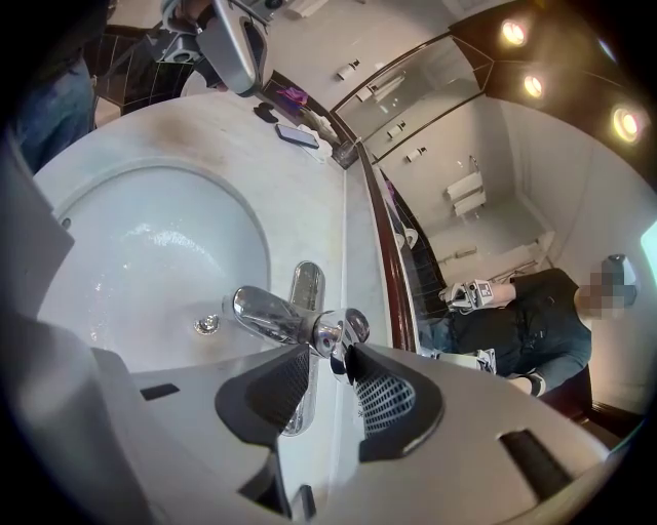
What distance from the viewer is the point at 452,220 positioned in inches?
53.63

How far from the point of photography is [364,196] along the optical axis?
445 millimetres

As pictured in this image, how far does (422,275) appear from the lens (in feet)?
5.217

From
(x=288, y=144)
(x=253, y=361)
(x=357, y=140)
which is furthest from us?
(x=357, y=140)

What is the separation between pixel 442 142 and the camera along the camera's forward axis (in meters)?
0.824

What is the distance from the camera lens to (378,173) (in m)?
0.521

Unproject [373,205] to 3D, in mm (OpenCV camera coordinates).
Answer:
(113, -162, 389)

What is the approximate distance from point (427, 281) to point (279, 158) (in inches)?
69.17

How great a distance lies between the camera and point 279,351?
88 mm

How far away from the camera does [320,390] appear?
19.7cm

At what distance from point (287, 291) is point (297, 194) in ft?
0.800

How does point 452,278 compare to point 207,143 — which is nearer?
point 207,143

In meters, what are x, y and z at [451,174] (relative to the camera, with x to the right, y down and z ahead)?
(1.026, -0.782, 1.002)

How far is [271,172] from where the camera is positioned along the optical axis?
31.4 cm

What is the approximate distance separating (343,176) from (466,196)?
1.321 m

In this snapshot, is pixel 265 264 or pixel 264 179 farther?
pixel 264 179

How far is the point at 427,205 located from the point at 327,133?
1.155 m
